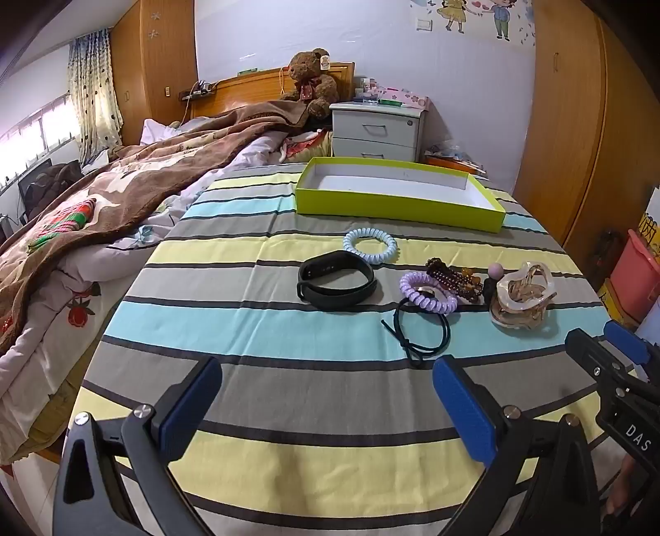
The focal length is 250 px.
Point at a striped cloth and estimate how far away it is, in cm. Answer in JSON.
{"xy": [321, 434], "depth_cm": 12.7}
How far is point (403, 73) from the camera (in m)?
1.016
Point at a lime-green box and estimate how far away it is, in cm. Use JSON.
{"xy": [338, 192], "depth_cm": 27.6}
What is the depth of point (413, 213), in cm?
28.3
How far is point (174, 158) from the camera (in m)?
0.846
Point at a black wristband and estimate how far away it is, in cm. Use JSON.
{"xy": [324, 298], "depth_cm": 19.0}
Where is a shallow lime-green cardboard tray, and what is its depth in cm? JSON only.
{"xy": [310, 200], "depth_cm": 28.8}
